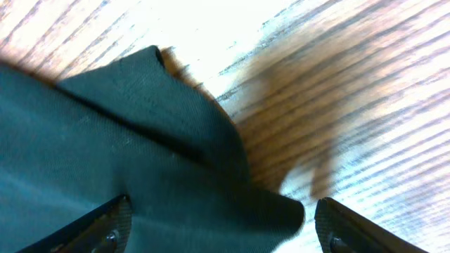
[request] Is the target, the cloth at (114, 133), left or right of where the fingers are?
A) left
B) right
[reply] A) left
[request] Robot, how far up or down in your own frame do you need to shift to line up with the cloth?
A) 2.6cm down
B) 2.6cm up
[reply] B) 2.6cm up
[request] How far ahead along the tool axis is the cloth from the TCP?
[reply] 1.7cm
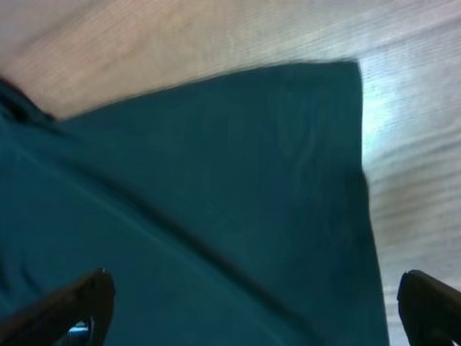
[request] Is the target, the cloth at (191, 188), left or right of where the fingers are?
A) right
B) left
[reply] B) left
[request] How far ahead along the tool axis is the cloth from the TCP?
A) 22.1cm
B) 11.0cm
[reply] A) 22.1cm
